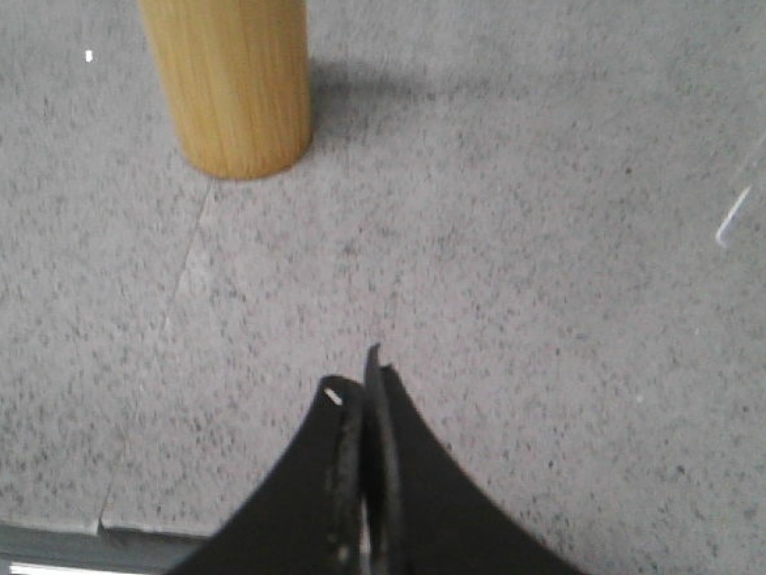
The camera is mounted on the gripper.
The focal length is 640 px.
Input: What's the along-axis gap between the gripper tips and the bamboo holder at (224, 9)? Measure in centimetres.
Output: 20.0
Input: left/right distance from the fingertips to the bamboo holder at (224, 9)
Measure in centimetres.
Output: left by 5.8
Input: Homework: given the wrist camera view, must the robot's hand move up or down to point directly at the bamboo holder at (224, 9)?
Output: up
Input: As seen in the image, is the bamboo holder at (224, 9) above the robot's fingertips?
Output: yes
